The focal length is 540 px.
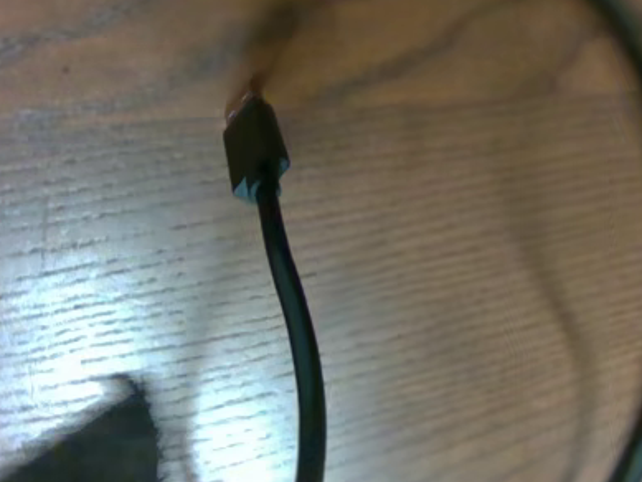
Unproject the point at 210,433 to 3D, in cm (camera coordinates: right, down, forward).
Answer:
(-3.7, 6.6, 19.3)

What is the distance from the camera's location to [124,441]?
0.089m

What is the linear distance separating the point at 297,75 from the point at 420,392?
0.120m

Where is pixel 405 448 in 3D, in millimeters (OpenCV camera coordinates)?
(33, 79, 204)

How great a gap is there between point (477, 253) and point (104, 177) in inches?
4.64

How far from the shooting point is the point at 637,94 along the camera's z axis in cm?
16.5

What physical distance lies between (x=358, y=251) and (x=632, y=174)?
10.0 centimetres

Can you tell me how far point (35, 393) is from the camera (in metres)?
0.180

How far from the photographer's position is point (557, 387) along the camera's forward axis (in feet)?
0.665

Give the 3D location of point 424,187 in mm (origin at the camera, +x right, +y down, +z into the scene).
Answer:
(34, -17, 169)

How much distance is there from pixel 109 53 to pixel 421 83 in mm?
86

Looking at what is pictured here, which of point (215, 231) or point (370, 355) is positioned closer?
point (215, 231)

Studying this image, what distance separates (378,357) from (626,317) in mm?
99

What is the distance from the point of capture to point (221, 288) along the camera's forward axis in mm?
174

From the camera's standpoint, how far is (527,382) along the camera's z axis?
20.0cm

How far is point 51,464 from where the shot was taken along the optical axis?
7.4 cm

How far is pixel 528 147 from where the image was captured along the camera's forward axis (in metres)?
0.168

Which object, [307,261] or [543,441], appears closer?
[307,261]

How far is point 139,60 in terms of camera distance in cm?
15.0

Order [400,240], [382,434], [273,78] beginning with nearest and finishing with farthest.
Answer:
[273,78], [400,240], [382,434]

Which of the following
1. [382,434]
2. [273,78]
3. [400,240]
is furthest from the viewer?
[382,434]

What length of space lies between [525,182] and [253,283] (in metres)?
0.095

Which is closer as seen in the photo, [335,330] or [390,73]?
[390,73]
